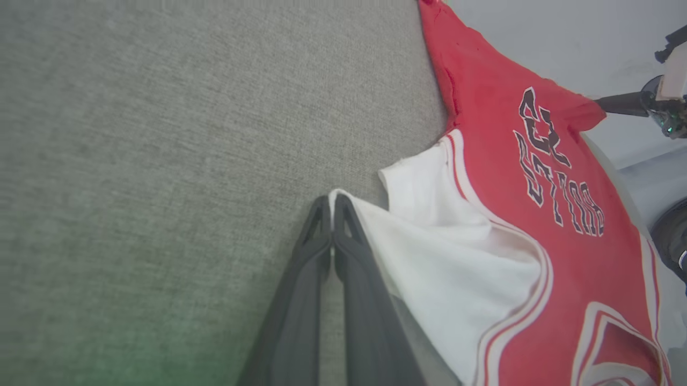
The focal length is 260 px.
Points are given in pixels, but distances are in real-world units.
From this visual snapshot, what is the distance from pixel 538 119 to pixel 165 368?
1.207ft

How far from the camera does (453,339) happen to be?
0.388 feet

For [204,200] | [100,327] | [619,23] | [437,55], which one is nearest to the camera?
[100,327]

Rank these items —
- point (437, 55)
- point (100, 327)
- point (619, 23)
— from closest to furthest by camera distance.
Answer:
point (100, 327)
point (437, 55)
point (619, 23)

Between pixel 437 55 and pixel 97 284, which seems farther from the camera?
pixel 437 55

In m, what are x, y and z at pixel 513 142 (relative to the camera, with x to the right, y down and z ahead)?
(0.151, -0.037, 0.229)

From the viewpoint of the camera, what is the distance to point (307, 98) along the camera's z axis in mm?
130

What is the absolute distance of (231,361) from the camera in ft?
0.260

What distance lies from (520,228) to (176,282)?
0.651ft

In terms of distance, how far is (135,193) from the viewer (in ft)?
0.267

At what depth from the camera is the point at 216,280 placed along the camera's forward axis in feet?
0.276

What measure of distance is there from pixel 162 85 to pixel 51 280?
0.071 metres

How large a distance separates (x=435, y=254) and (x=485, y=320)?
0.154ft

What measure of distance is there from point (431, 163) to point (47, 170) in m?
0.156

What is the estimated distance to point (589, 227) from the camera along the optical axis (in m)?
0.249

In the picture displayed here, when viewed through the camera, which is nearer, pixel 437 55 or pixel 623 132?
pixel 437 55

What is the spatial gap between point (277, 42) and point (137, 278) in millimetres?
120

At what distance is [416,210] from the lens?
0.434 feet

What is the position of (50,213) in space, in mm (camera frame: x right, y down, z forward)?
(-82, 8, 70)

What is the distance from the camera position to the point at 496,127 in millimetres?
219

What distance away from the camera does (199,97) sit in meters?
0.103

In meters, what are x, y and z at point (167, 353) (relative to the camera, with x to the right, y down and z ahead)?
(-0.050, 0.048, 0.073)

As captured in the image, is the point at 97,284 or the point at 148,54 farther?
the point at 148,54
